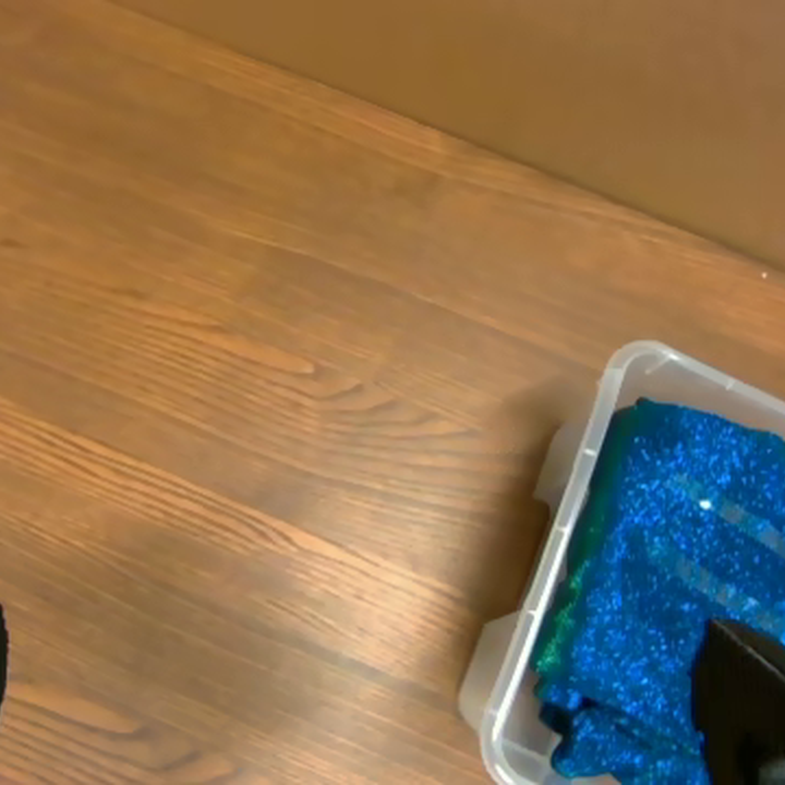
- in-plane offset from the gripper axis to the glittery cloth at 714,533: right 22cm, down 19cm
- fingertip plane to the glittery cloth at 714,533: 27cm
